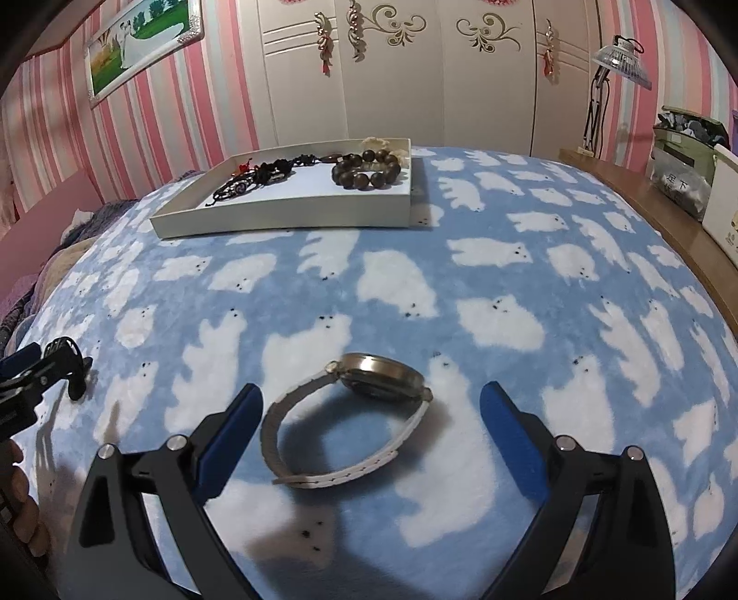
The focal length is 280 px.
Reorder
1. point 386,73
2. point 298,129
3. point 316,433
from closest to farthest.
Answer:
point 316,433 < point 386,73 < point 298,129

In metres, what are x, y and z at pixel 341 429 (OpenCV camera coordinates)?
(-0.014, 0.063, 0.131)

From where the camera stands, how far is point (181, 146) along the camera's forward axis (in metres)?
1.510

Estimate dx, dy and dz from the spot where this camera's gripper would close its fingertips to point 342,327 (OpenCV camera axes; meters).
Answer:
(-0.019, -0.021, 0.049)

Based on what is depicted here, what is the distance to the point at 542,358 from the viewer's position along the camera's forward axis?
0.484 feet

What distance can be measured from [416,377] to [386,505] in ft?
0.198

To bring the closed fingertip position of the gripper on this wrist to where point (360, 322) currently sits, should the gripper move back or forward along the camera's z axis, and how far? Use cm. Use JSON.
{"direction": "forward", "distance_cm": 5.1}

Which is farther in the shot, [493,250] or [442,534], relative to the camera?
[493,250]

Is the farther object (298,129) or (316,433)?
(298,129)

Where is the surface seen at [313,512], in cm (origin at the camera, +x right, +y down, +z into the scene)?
(-2.5, 9.4, 10.0)

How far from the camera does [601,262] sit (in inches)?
8.19

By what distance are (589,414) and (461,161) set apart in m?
0.405

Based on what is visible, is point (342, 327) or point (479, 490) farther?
point (342, 327)

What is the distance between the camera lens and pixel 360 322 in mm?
180

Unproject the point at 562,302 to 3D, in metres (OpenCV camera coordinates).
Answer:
(0.145, 0.000, 0.178)

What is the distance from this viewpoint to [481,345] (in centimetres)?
16.0

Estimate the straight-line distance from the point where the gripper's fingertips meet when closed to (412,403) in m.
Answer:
0.027

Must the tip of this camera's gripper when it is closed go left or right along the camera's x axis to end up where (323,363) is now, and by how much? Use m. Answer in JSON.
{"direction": "left", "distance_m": 0.028}

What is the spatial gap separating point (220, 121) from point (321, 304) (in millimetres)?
1989

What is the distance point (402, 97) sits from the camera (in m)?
0.911

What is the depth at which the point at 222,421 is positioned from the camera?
0.258 ft

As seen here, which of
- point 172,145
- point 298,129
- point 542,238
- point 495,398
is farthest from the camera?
point 172,145

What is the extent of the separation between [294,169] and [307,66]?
0.834 metres

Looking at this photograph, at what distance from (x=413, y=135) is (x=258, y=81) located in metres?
0.706

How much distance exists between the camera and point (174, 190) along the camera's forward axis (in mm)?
446

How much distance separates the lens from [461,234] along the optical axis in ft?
0.815

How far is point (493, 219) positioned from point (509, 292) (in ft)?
0.369
